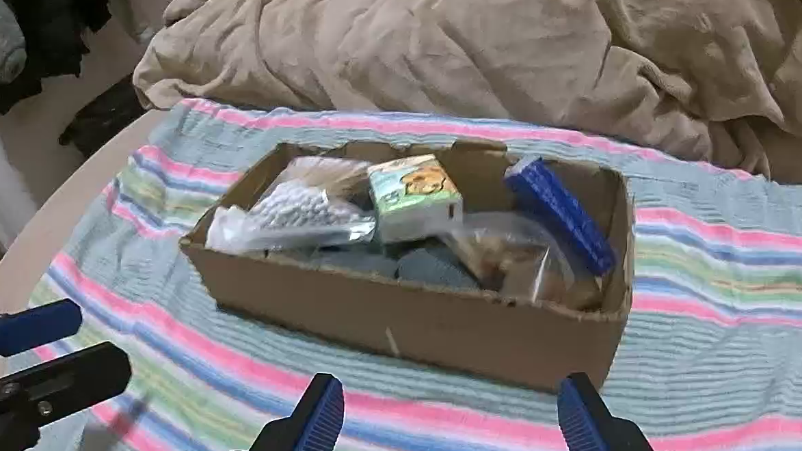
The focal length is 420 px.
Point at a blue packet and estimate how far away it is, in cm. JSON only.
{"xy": [562, 214], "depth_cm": 21.1}
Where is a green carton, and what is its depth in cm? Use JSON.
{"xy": [412, 194], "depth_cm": 22.4}
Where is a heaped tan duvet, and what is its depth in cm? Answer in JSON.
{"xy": [560, 13], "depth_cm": 31.8}
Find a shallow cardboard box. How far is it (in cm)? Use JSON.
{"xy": [416, 320], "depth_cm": 19.5}
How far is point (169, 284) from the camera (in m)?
0.269
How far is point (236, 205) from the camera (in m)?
0.266
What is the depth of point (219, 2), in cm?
50.3
